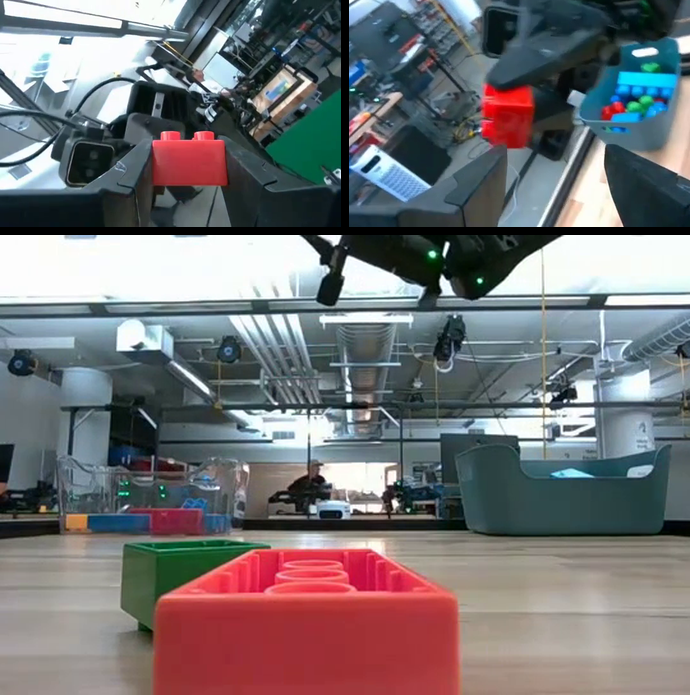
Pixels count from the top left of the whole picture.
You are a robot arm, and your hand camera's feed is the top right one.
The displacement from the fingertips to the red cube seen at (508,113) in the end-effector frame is 2.3 cm left, 1.2 cm up and 1.9 cm forward.
